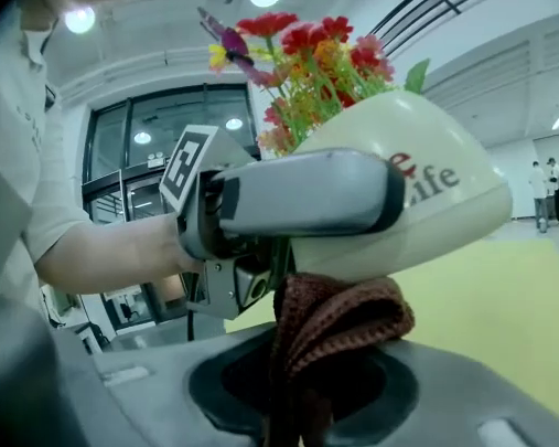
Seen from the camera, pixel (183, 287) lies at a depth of 2.54 m.
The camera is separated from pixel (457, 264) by 0.37 m.
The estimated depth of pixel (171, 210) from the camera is 2.71 m.
